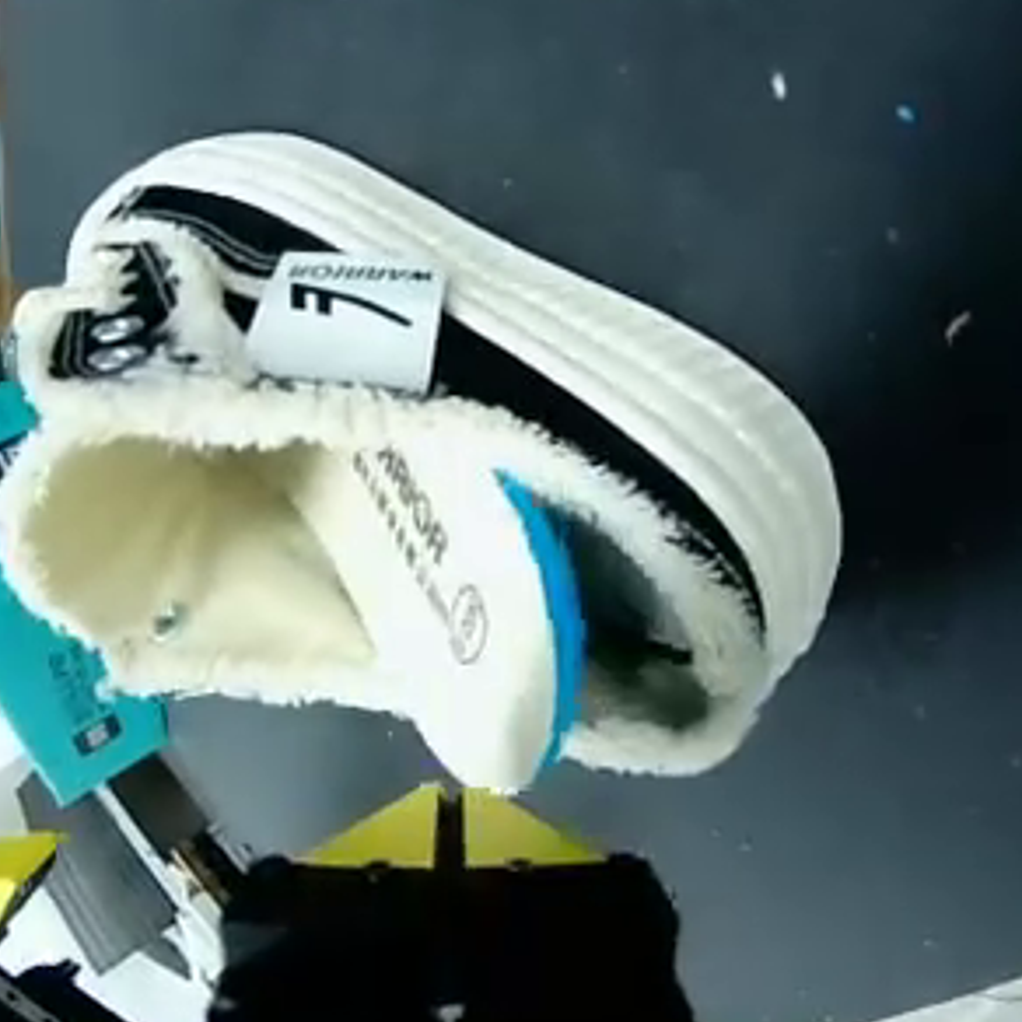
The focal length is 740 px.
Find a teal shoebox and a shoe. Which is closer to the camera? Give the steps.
Teal shoebox: pixel (85, 733), depth ≈ 59.8 cm
Shoe: pixel (558, 554), depth ≈ 11.3 cm
Depths: 11.3 < 59.8
Closer to the camera: shoe
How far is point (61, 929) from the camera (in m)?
2.57
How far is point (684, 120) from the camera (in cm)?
11.8
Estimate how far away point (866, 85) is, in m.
0.09
